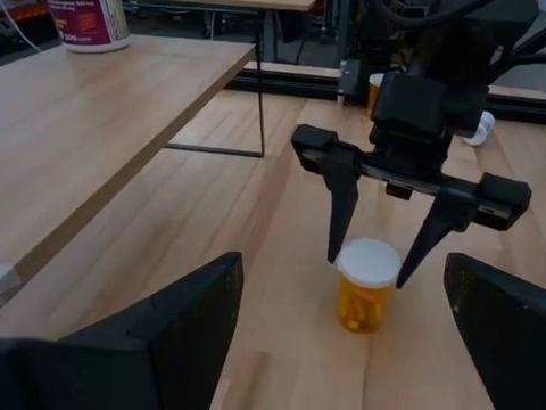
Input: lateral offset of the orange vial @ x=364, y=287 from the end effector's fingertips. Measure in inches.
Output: 0.9 to the right
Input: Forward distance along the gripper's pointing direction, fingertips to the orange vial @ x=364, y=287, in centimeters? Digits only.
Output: 13.1
